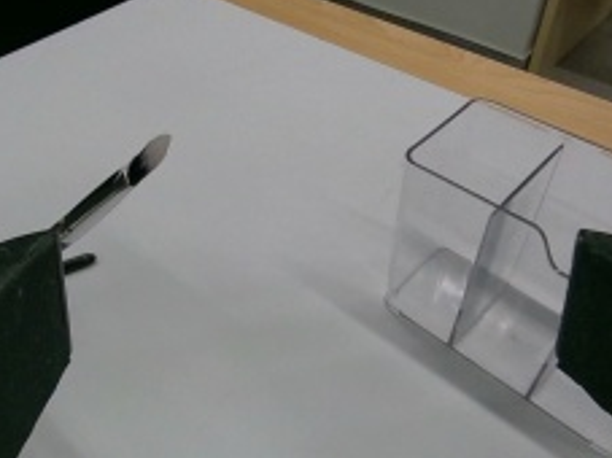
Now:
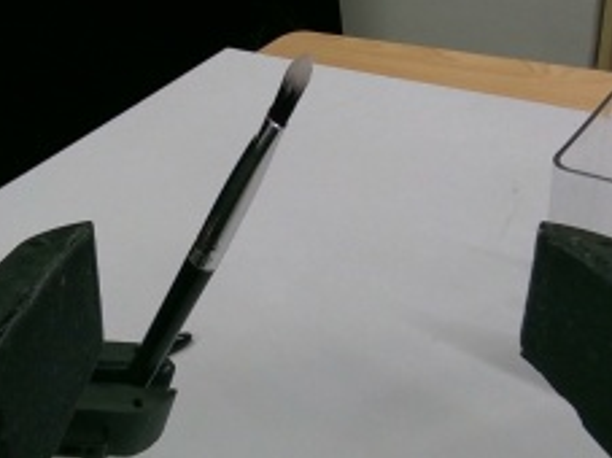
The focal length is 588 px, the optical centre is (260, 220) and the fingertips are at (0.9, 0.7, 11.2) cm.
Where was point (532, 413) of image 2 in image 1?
[369, 355]
